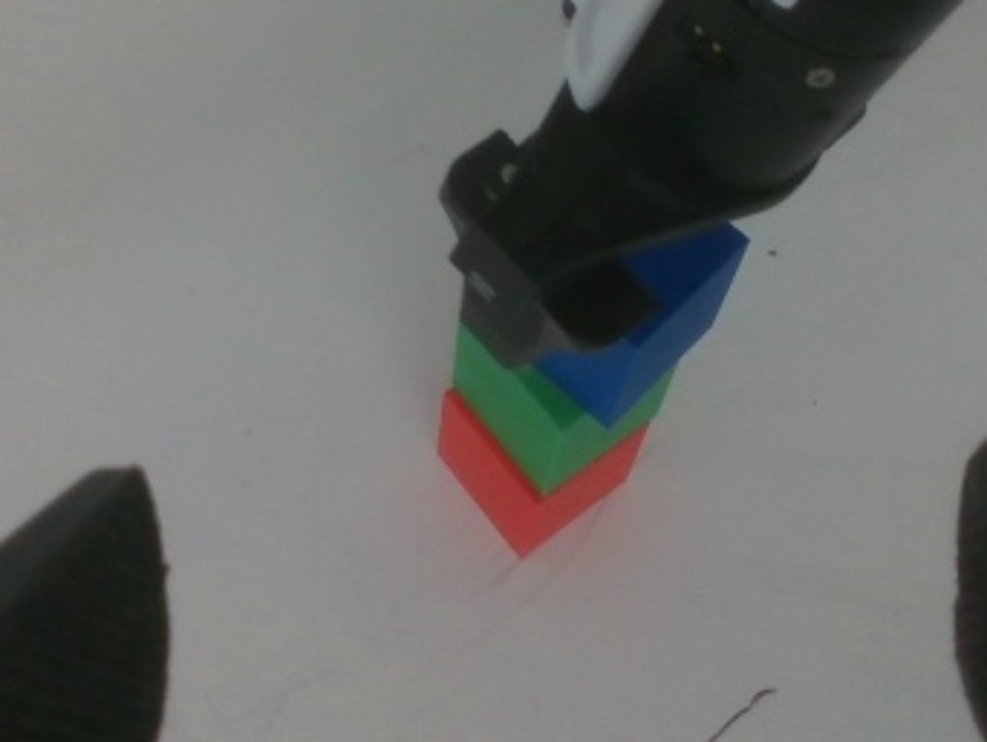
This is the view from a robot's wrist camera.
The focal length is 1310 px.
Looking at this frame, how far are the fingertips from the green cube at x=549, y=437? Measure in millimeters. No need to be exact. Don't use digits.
Two hundred seventy-four millimetres
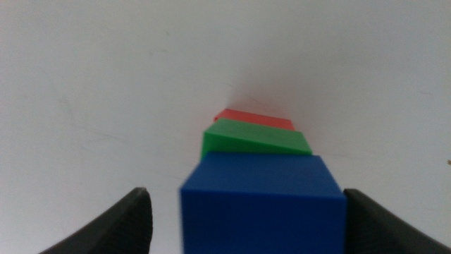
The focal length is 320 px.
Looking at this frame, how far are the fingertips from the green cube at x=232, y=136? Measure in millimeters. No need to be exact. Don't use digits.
Fifty millimetres
